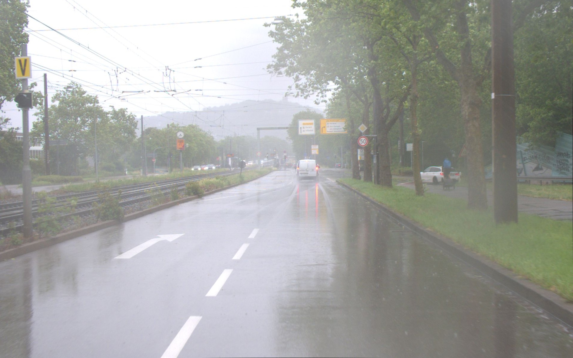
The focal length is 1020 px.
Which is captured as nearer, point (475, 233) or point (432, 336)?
point (432, 336)

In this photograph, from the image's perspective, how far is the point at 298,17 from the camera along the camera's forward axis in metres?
63.6

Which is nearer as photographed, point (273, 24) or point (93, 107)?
point (93, 107)

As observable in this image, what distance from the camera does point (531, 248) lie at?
1469 centimetres

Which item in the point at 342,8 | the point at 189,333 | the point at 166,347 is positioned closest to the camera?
the point at 166,347

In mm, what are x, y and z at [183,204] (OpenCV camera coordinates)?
(-3424, 993, 34767)

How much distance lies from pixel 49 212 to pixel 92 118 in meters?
1.90

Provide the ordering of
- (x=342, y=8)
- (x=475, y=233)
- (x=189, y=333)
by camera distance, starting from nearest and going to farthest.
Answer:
(x=189, y=333) < (x=475, y=233) < (x=342, y=8)

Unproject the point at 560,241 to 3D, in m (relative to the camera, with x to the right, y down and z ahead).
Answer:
(4.36, 1.03, 16.15)

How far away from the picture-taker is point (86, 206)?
61.8ft

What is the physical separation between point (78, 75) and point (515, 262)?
9274 millimetres

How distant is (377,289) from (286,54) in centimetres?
2216

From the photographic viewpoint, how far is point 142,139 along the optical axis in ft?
62.7

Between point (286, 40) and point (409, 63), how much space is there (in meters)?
18.8

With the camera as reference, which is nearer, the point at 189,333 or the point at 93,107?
the point at 189,333

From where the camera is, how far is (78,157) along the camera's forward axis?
18.8m

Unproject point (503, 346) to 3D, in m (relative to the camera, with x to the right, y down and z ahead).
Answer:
(1.84, 1.42, 8.57)

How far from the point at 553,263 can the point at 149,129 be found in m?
8.98

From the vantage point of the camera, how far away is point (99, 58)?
18847 mm

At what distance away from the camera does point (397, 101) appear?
203ft

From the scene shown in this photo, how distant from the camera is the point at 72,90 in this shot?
1873 centimetres

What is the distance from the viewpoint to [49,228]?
18.6 meters

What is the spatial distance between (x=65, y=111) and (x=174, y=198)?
16.0 meters
